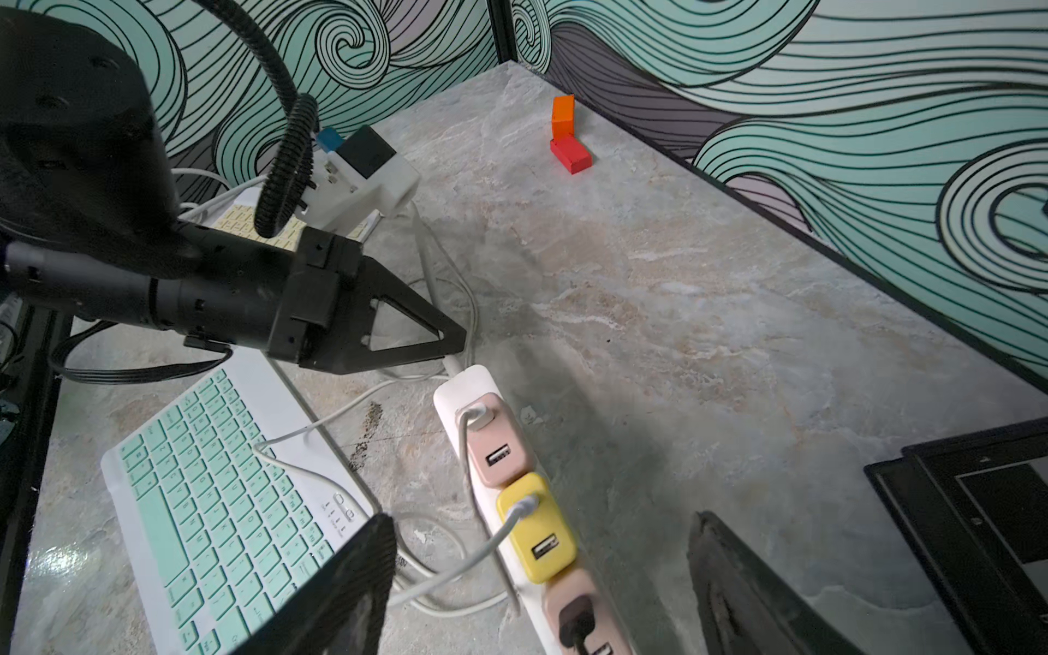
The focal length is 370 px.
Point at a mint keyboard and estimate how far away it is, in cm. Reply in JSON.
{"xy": [238, 544], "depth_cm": 27.9}
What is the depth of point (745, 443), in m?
0.264
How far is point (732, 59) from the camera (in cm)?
37.7
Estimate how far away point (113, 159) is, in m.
0.144
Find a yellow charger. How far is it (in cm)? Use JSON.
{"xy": [540, 537], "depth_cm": 16.6}
